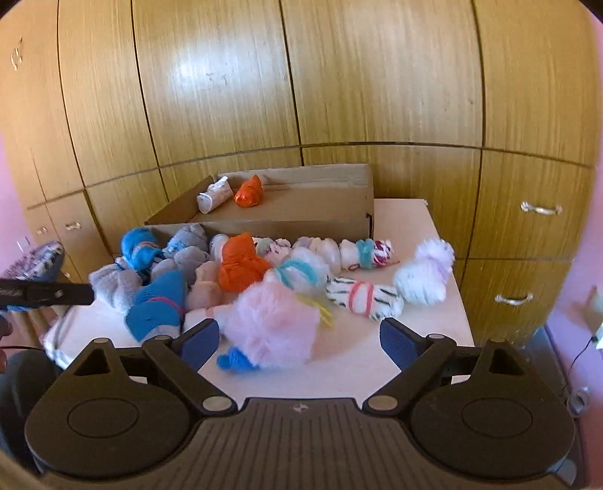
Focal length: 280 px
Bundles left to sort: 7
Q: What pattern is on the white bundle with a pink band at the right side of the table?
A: It has black, zebra-like stripes on white.
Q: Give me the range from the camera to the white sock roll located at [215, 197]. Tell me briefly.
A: It's about 48.6cm away.
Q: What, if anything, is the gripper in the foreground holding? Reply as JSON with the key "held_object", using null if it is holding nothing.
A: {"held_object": null}
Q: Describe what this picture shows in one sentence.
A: A black gripper faces a white table piled with colorful rolled fabric bundles, with an open cardboard box behind them holding two more items, in front of wooden cabinets.
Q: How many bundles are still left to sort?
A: There are 7 bundles left to sort.
